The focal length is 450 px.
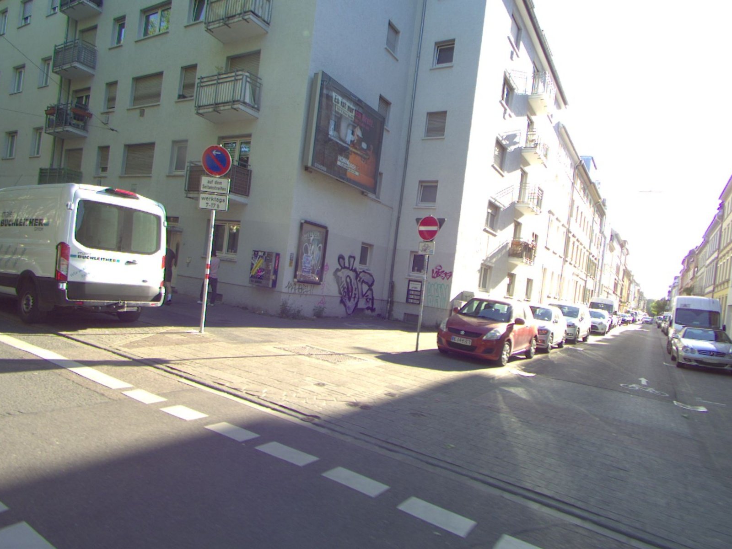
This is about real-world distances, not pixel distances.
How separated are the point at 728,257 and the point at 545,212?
24.1 m

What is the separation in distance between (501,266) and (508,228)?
196 cm

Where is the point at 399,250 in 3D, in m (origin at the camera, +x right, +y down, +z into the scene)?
(1.38, -0.93, 18.38)

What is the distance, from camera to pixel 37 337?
735cm

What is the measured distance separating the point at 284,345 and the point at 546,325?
8738mm

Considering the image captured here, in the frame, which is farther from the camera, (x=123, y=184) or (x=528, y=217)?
(x=528, y=217)

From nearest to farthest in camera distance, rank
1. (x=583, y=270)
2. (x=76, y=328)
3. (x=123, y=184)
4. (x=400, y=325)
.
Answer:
(x=76, y=328) → (x=400, y=325) → (x=123, y=184) → (x=583, y=270)

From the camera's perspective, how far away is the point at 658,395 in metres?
8.96

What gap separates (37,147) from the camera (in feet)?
77.5

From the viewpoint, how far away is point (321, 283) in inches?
593

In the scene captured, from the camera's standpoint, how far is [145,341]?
8.07 m

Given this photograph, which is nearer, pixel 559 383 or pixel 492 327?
pixel 559 383

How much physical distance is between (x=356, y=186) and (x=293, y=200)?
8.83ft

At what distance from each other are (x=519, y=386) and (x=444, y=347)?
2621mm

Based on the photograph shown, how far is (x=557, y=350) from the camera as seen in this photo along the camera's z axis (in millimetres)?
15432

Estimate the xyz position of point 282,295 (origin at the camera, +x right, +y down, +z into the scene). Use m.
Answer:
(-2.53, 0.63, 13.82)

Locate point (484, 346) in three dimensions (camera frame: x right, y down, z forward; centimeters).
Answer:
(268, 156, 1004)

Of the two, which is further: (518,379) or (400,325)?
(400,325)

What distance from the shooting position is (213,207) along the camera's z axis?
30.8 ft

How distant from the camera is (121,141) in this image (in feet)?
63.2

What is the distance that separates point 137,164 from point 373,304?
11.0 meters

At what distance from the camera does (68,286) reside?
8.00 metres

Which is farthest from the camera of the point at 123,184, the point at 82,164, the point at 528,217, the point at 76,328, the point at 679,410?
the point at 528,217
